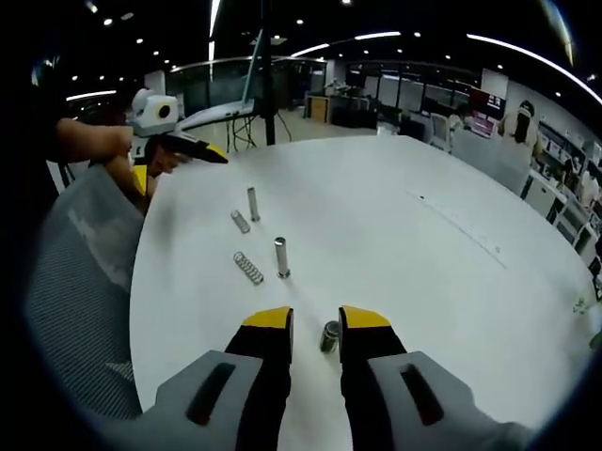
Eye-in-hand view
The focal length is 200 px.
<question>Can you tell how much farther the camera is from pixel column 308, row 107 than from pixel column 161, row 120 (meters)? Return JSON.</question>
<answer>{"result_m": 4.546}</answer>
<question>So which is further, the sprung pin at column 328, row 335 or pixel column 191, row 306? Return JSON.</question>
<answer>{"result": "pixel column 191, row 306"}</answer>
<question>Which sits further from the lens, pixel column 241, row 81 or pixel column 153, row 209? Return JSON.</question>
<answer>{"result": "pixel column 241, row 81"}</answer>
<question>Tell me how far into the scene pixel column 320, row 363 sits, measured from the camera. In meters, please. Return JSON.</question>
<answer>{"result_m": 0.156}</answer>
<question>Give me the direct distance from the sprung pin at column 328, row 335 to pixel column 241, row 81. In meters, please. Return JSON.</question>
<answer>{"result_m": 5.750}</answer>
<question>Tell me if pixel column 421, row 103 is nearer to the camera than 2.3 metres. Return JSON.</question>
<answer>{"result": false}</answer>
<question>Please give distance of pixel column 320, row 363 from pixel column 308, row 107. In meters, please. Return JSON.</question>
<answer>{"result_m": 5.641}</answer>
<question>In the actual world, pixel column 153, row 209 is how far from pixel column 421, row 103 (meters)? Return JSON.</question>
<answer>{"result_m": 5.586}</answer>
